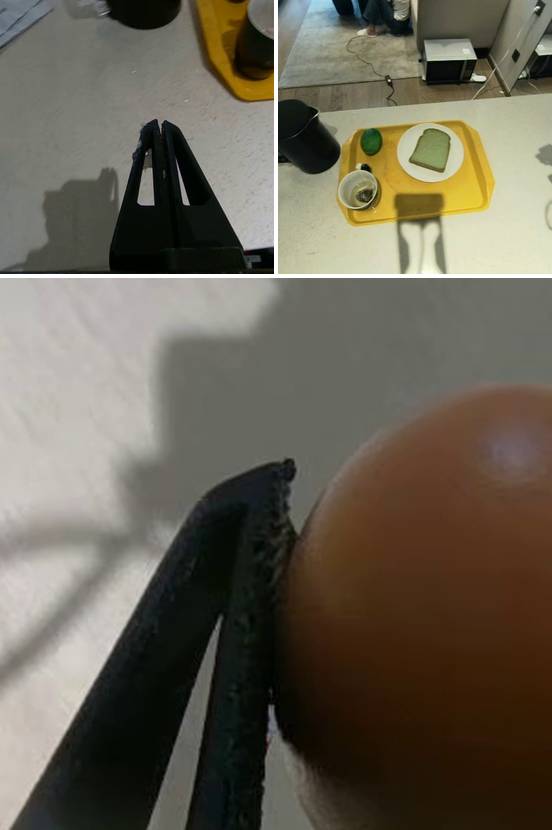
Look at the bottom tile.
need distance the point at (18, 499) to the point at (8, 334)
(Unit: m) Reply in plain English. Close to 0.050 m.
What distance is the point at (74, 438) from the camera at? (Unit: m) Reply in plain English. It's about 0.378 m away.
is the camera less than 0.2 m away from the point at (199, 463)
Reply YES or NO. NO
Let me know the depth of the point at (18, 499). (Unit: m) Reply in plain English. I'd say 0.376 m.
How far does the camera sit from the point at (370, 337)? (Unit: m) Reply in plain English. Somewhere near 0.396 m.
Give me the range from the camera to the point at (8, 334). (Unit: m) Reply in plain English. It's about 0.370 m away.
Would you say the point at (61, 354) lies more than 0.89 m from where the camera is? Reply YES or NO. NO
